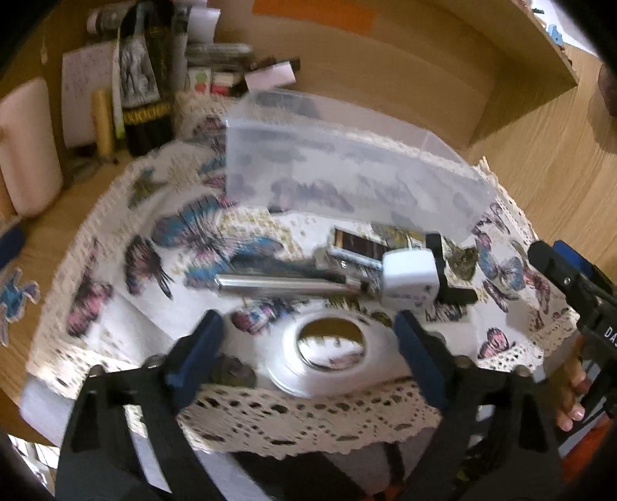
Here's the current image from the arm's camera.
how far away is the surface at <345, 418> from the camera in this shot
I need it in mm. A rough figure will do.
It's about 97 mm away.
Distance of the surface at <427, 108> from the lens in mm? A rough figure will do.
The surface at <427, 108> sits about 387 mm away.
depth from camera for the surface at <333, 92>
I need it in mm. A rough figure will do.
366 mm, roughly.
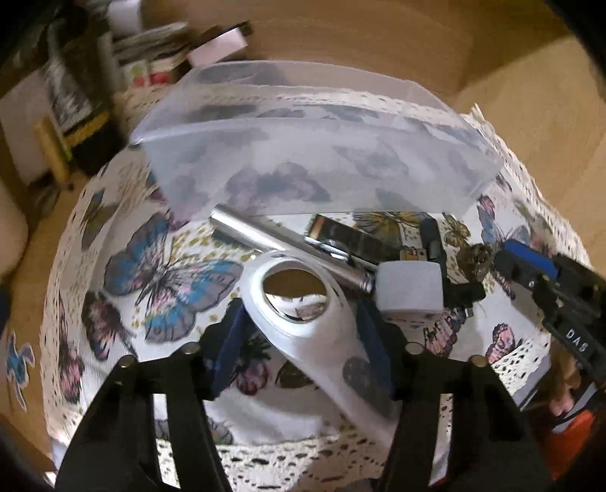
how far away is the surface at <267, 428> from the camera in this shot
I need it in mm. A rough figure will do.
It's about 87 mm away.
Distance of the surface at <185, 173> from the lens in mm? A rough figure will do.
The surface at <185, 173> sits about 116 mm away.
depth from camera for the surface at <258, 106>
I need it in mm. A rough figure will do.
257 mm, roughly.
